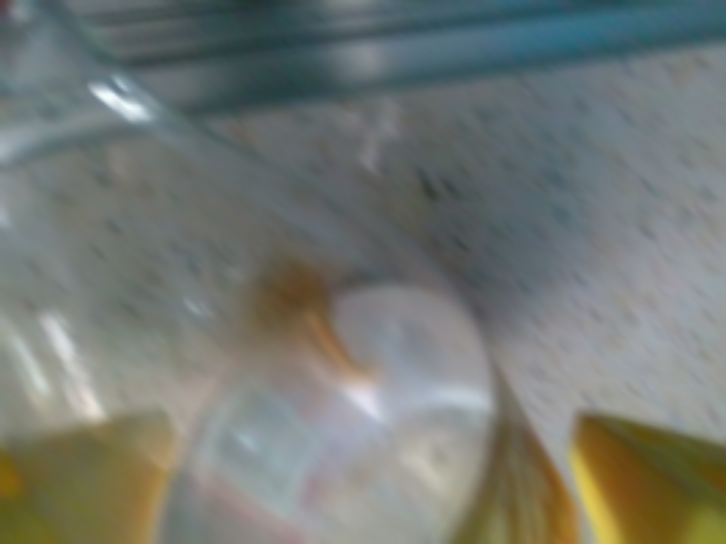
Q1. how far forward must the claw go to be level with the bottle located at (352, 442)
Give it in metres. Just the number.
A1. 0.021

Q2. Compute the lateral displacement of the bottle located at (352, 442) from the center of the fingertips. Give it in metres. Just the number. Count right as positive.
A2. -0.005

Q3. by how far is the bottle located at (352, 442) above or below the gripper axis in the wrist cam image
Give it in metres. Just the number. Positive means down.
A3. 0.027

